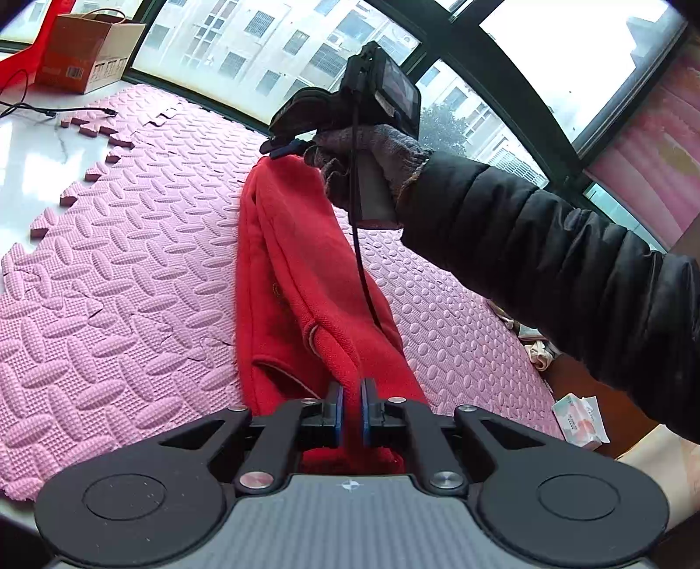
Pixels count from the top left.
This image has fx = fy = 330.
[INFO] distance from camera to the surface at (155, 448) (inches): 2.5
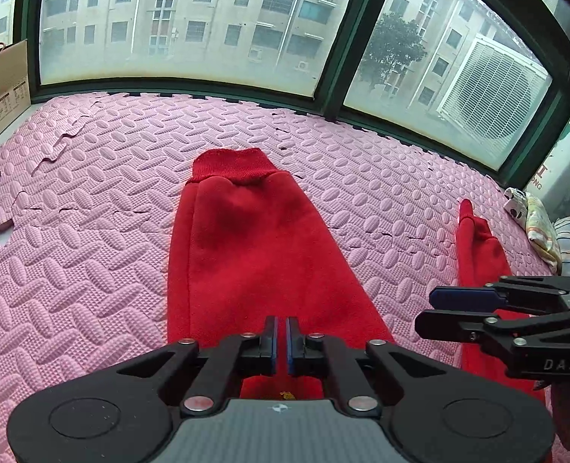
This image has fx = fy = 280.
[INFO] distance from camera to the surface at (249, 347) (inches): 4.1
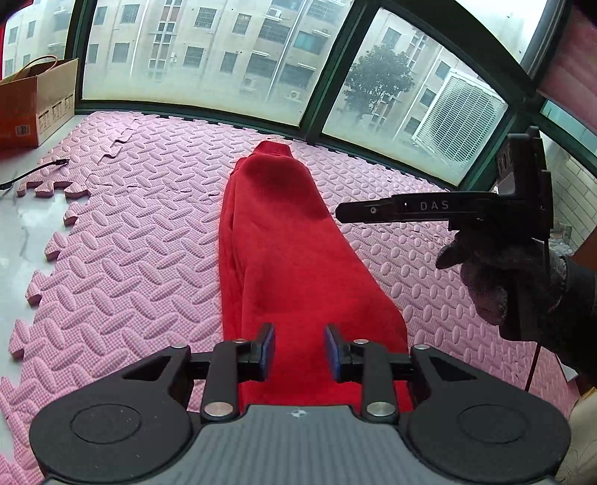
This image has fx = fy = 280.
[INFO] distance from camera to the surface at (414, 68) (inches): 20.9
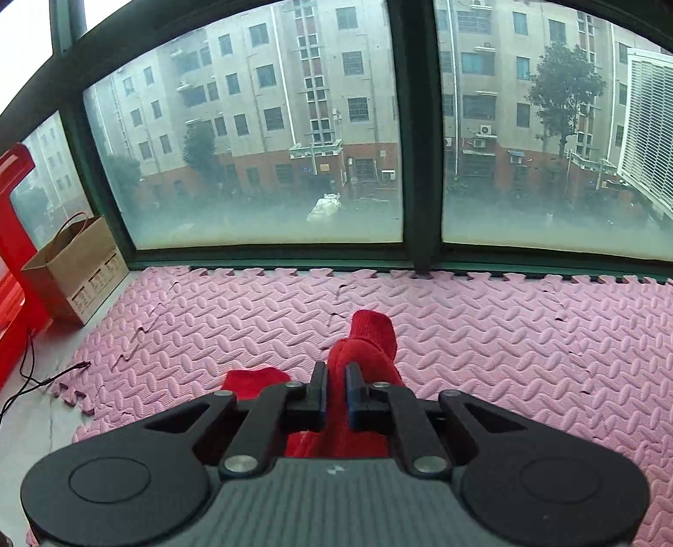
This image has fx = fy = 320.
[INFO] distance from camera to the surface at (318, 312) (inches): 15.8
